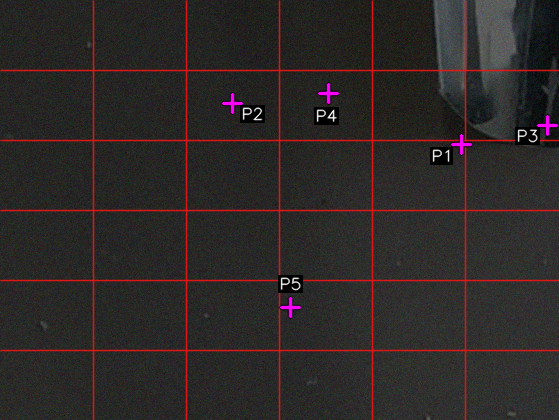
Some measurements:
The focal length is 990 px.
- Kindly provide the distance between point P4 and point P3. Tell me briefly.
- Straight line: 3 in.
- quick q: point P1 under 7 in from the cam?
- nope
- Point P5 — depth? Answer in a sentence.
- It's 14 in away.
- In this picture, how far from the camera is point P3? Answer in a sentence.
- It's roughly 12 in from the lens.
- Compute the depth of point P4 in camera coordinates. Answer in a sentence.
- I'd say 13 in.
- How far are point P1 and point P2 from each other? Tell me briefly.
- Roughly 3 in in a straight line.
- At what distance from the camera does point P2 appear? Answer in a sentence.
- It's about 14 in away.
